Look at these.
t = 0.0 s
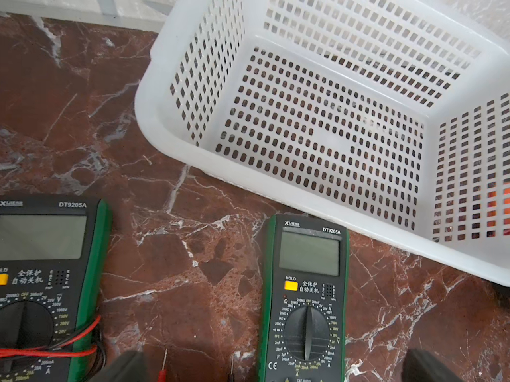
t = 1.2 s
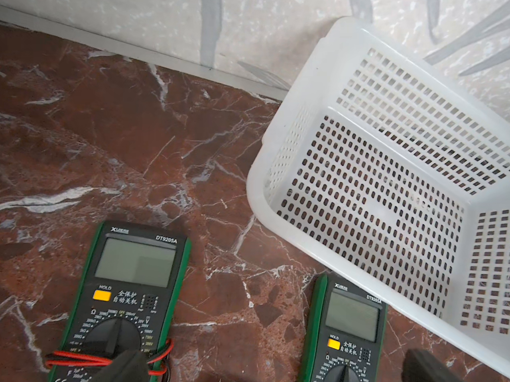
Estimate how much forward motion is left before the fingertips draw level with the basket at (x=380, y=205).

0.272 meters.

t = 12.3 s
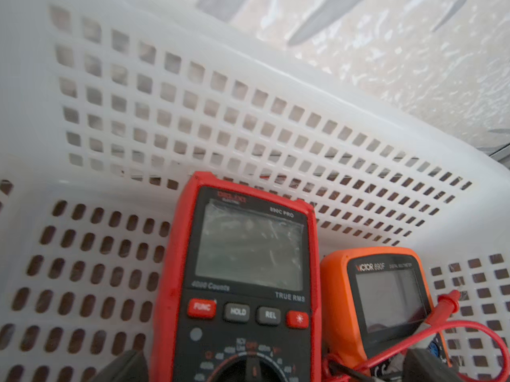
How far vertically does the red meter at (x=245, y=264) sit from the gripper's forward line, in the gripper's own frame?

Up 0.006 meters.

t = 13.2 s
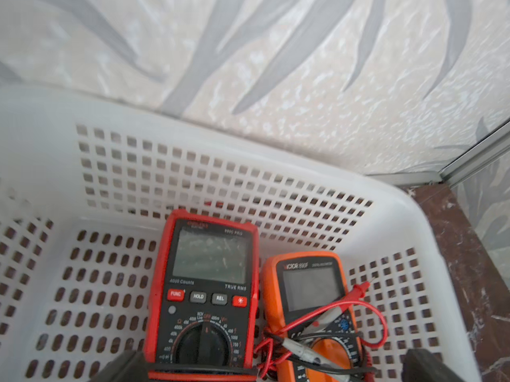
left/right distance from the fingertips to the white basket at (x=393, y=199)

Right 0.114 meters.

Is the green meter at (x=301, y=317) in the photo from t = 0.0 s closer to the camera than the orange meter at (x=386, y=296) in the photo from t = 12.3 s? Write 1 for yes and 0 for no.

0

